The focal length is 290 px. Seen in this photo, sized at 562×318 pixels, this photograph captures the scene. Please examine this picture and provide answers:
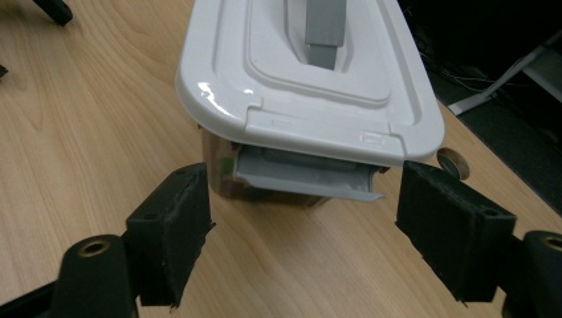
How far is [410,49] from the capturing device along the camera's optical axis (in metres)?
0.201

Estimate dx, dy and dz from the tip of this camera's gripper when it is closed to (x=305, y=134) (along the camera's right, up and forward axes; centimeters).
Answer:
(0.3, 1.9, 2.8)

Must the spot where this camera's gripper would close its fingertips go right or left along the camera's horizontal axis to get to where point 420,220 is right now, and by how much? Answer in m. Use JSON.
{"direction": "right", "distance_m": 0.033}

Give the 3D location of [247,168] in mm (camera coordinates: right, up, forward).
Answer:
(-19, -6, 162)

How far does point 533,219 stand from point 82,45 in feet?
1.863

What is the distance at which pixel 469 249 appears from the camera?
0.221 ft

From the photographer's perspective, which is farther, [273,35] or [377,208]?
[377,208]

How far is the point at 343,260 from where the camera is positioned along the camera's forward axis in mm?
261

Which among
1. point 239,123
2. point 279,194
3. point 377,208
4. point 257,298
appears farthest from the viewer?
point 377,208

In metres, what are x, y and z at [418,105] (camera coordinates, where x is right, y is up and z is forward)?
(0.082, 0.032, 0.172)

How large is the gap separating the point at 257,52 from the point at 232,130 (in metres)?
0.054

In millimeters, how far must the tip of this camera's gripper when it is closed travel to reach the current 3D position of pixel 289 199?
161

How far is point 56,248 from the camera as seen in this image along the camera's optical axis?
0.672ft

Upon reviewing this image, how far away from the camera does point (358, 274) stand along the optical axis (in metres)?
0.257

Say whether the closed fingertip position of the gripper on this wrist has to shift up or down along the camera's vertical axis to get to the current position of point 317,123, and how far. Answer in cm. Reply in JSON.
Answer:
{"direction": "up", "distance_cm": 2.4}

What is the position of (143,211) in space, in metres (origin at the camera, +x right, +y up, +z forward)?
(-0.032, -0.012, 0.068)

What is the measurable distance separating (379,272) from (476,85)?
76.09 inches

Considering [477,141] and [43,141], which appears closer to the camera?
[43,141]

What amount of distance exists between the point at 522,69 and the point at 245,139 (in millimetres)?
1936

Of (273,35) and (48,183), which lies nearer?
(273,35)

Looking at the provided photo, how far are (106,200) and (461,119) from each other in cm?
174.4

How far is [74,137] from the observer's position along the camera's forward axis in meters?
0.251

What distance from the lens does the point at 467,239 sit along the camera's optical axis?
0.223ft

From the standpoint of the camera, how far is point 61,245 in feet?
0.679

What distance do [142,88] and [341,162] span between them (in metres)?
0.232

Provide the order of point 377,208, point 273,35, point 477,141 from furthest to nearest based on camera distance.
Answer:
point 477,141, point 377,208, point 273,35

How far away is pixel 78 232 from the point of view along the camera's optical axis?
0.214 m
